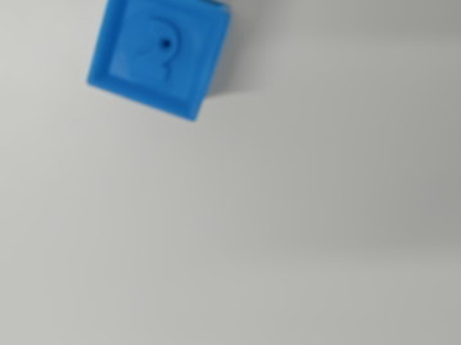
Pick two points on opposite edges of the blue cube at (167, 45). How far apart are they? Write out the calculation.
True size ~ 5.3 cm
Edges: (103, 24), (215, 61)
Size in pixels = sqrt((215 - 103)**2 + (61 - 24)**2) = 118 px
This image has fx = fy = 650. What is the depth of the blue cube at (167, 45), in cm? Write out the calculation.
Distance from the camera = focal length * true size / size in pixels = 650 * 5.3 / 118 = 29.2 cm
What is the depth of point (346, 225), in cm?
38.6
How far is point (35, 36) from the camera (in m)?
0.34
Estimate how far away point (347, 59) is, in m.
0.35
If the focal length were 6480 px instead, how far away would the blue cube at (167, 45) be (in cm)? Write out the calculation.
Distance from the camera = focal length * true size / size in pixels = 6480 * 5.3 / 118 = 291.1 cm
